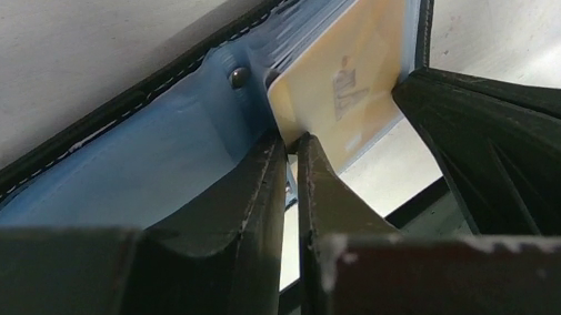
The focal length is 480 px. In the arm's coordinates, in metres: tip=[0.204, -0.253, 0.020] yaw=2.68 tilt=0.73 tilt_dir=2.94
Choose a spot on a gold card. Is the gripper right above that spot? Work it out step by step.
Gold card: at (332, 103)
Going straight down, the gripper lands at: (265, 119)
Error right in the picture ≈ 0.021 m
Error up in the picture ≈ 0.001 m
Picture right, in the arm's axes = (cos(yaw), sin(yaw)) = (cos(2.68), sin(2.68)) = (-0.895, 0.445)
Picture up, in the arm's axes = (-sin(yaw), cos(yaw)) = (-0.445, -0.895)
Move = error right × picture right + error up × picture up = 0.021 × (-0.895, 0.445) + 0.001 × (-0.445, -0.895) = (-0.019, 0.008) m
Target = tip + move = (0.204, -0.253) + (-0.019, 0.008) = (0.185, -0.245) m
Distance to move = √((-0.019)² + 0.008²) = 0.021 m
Lined up (within 0.02 m)? 0.021 ≥ 0.02, so no
